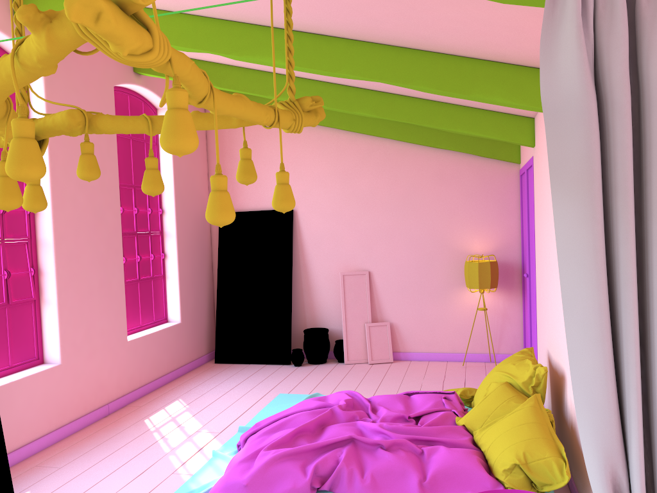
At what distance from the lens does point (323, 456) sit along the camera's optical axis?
3756mm

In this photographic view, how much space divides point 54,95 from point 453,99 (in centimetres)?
387

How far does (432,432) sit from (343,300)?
13.0 ft

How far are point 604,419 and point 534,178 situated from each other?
4.31 metres

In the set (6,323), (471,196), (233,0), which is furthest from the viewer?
(471,196)

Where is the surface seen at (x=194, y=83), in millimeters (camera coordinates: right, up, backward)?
(-415, 522, -1755)

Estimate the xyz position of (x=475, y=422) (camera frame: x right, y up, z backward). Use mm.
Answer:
(1078, -1247, -4183)

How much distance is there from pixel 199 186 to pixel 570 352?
705 cm

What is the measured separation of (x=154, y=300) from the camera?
749 cm

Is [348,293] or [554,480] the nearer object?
[554,480]

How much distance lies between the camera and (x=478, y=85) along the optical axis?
4076mm

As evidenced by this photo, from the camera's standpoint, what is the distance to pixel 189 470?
15.1ft

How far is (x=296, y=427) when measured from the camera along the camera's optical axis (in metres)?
4.20

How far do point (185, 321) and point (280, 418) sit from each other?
3394mm

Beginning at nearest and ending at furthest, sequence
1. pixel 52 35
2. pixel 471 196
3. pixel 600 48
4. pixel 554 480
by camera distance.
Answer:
pixel 52 35 < pixel 600 48 < pixel 554 480 < pixel 471 196

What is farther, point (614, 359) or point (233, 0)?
point (233, 0)

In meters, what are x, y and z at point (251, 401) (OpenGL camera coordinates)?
(-0.87, -1.66, -6.38)

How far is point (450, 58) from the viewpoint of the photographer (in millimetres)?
4111

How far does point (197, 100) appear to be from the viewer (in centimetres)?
191

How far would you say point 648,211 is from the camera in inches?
71.0

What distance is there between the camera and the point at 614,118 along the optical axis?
71.6 inches

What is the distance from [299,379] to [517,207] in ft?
12.0

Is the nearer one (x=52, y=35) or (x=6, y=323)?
(x=52, y=35)
